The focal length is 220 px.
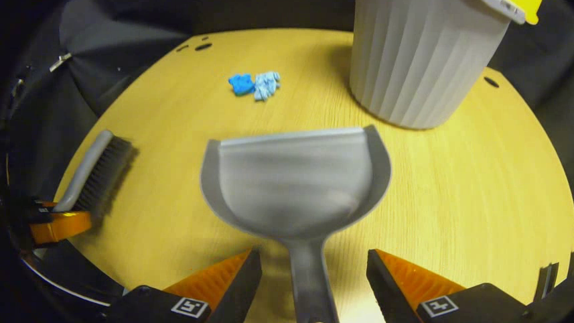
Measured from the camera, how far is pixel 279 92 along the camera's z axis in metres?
0.334

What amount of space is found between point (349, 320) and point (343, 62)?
47.0 cm

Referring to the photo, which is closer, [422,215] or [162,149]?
[422,215]

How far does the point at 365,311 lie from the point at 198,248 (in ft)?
0.599

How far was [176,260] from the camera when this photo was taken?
19.0 centimetres

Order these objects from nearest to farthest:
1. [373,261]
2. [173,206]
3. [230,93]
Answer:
[373,261] → [173,206] → [230,93]

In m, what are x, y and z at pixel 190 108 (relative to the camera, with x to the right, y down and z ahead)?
(-0.167, -0.101, 0.332)

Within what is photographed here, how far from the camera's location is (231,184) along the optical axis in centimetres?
23.6

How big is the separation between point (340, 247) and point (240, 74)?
0.374 metres

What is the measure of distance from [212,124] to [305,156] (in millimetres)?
155

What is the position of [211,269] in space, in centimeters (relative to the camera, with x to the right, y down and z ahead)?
(-5.0, 7.7, 11.4)

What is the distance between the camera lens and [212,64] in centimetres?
42.2

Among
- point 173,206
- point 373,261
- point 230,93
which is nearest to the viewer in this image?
point 373,261

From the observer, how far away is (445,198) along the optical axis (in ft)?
0.650

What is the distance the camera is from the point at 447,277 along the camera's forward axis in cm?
14.4

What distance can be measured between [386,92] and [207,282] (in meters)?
0.282

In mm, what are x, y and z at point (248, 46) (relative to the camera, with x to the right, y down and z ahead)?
(-105, -327, 465)

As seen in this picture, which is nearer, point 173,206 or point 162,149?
point 173,206

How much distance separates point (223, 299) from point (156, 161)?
259 millimetres

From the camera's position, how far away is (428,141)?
24.8 centimetres

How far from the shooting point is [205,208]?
225 millimetres

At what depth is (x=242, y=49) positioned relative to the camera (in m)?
0.458

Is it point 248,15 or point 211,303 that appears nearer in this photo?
point 211,303
